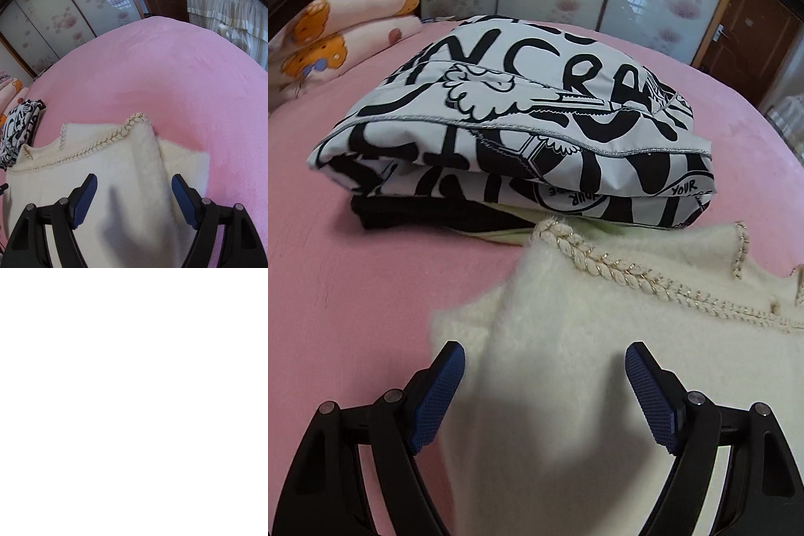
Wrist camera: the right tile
Camera distance of the fluffy cream cardigan at (626,330)? -> 4.7 inches
I'd like to know the distance between the folded black-and-white printed garment at (527,120) and the fluffy cream cardigan at (626,330). -> 5.0 inches
If you measured from the camera, would the surface at (487,421) or the folded black-and-white printed garment at (527,120) be closer? -> The surface at (487,421)
Compared with the surface at (561,343), is the surface at (413,321) closer to the camera? Reply YES or NO. -> NO
Depth estimate for the surface at (431,455), please. -> 4.2 inches
Is the surface at (622,190) less than 8 inches away from where the picture was taken? Reply YES or NO. -> YES
Tell me how far into the scene the surface at (336,190) sits, measured from the camera. -> 7.4 inches
Work out how far the surface at (538,75) is from the camera's viewpoint. -> 7.0 inches
